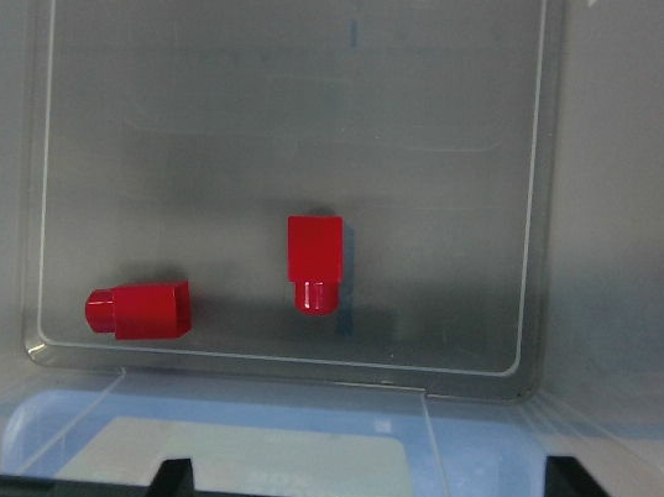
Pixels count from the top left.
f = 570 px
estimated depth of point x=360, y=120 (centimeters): 33.0
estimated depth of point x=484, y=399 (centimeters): 33.4
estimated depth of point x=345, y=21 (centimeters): 32.9
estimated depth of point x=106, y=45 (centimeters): 33.2
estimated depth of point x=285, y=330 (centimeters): 33.4
